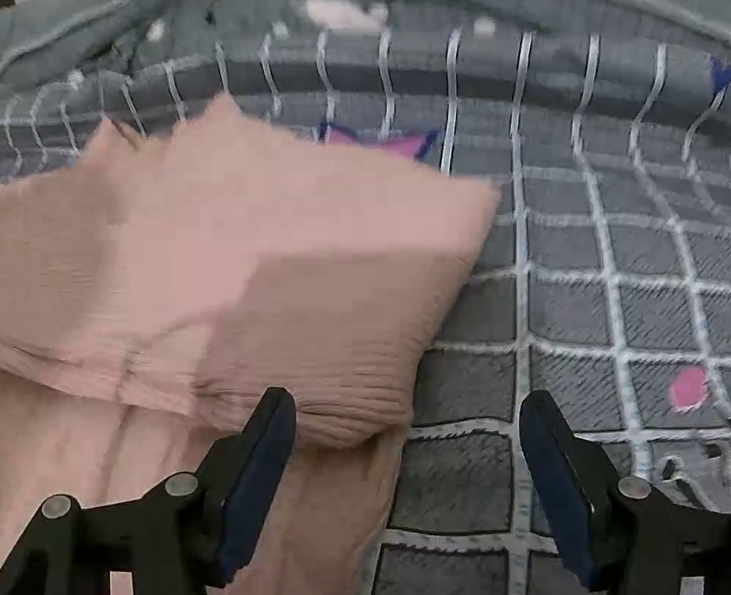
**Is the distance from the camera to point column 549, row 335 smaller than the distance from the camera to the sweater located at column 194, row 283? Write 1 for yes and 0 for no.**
1

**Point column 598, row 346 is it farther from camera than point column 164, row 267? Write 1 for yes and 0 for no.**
0

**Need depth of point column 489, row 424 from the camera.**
Point column 489, row 424 lies at roughly 136 millimeters from the camera.

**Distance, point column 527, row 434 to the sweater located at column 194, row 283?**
The real-world distance between point column 527, row 434 and the sweater located at column 194, row 283 is approximately 146 millimeters.

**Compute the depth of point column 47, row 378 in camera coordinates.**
The photo places point column 47, row 378 at a depth of 152 millimeters.

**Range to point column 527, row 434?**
Point column 527, row 434 sits 102 millimeters from the camera.

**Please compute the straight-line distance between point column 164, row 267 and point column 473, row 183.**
Point column 164, row 267 and point column 473, row 183 sit about 149 millimeters from each other.

